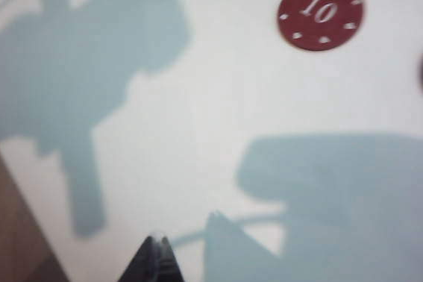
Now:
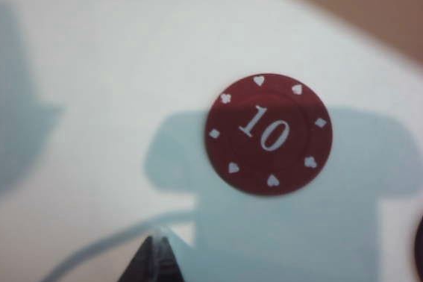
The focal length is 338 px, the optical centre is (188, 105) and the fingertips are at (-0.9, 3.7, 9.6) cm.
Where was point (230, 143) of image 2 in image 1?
[295, 21]
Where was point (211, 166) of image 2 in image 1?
[281, 37]
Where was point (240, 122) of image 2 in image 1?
[302, 7]
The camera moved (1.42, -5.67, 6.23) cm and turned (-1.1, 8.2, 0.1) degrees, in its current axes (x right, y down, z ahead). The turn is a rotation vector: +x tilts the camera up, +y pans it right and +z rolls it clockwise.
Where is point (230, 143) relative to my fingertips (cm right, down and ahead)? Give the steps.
In image 1: (295, 21)
Lens distortion: small
With the camera's turn undone = (295, 21) rotated by (1.1, -8.2, -0.1) degrees = (244, 17)
Parallax in y = 17 - 143 = -126 px
Pixels from centre = 17 - 105 = -88 px
Depth = (focal length × move down - pixels from centre × move ahead) / parallax = (338 × (-5.67) - (-88) × 6.23) / (-126) = (-1916.46 - (-548.24)) / (-126) = -1368.22 / (-126) = 10.9 cm
Right of the camera = (x - centre x) × depth / focal length = (230 - 188) × 10.9 / 338 = 1.4 cm
Down from the camera = (y - centre y) × depth / focal length = (143 - 105) × 10.9 / 338 = 1.2 cm
From the fingertips = (right, down, depth) - fingertips = (1.4, 1.2, 10.9) - (-0.9, 3.7, 9.6) = (2.3, -2.5, 1.3) cm
If I closed now, would that point be between the fingertips? no
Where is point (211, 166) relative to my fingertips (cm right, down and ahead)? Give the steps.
In image 1: (281, 37)
Lens distortion: small
With the camera's turn undone = (281, 37) rotated by (1.1, -8.2, -0.1) degrees = (231, 32)
Parallax in y = 32 - 166 = -134 px
Pixels from centre = 32 - 105 = -73 px
Depth = (focal length × move down - pixels from centre × move ahead) / parallax = (338 × (-5.67) - (-73) × 6.23) / (-134) = (-1916.46 - (-454.79)) / (-134) = -1461.67 / (-134) = 10.9 cm
Right of the camera = (x - centre x) × depth / focal length = (211 - 188) × 10.9 / 338 = 0.7 cm
Down from the camera = (y - centre y) × depth / focal length = (166 - 105) × 10.9 / 338 = 2.0 cm
From the fingertips = (right, down, depth) - fingertips = (0.7, 2.0, 10.9) - (-0.9, 3.7, 9.6) = (1.6, -1.7, 1.3) cm
If I closed now, would that point be between the fingertips? no
